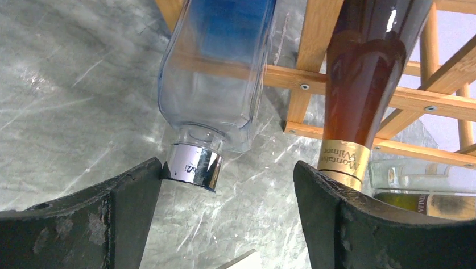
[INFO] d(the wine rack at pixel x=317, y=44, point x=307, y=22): 0.021 m
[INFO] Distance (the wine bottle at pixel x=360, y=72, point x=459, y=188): 0.382 m
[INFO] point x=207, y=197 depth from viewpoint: 0.234 m
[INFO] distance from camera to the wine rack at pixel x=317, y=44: 0.174 m
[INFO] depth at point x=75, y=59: 0.178 m
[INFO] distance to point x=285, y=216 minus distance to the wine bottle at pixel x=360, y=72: 0.148 m
